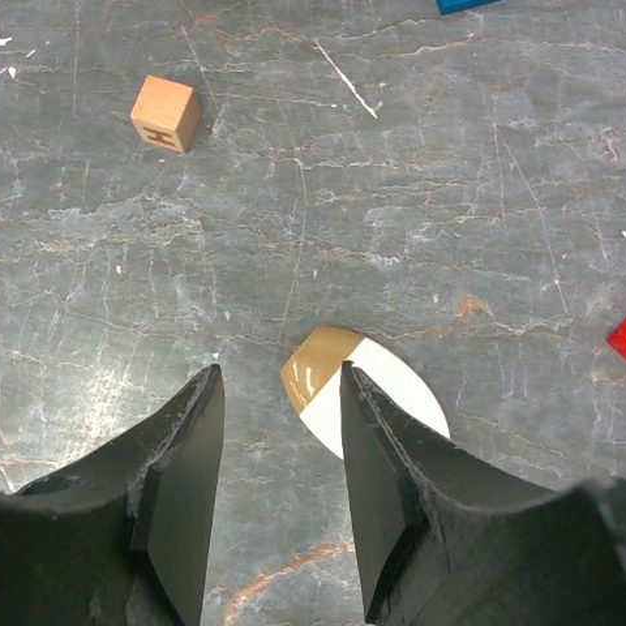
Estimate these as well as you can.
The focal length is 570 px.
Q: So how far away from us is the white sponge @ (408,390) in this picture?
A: Roughly 303 millimetres
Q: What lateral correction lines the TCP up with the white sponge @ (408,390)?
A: Right: 67 millimetres
